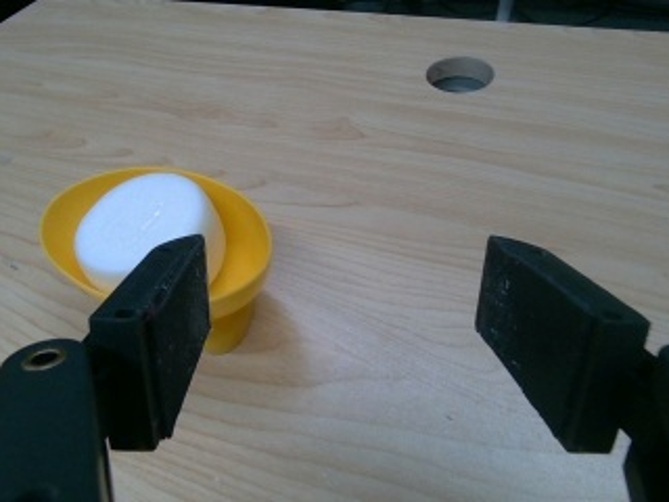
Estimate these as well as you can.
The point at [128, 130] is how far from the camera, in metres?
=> 0.354
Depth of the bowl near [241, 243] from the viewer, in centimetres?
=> 21.5
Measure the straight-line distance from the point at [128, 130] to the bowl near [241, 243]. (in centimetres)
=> 20.6
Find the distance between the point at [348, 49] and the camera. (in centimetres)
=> 39.3
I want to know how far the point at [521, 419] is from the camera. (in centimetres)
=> 19.4
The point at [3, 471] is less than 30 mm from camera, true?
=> No.
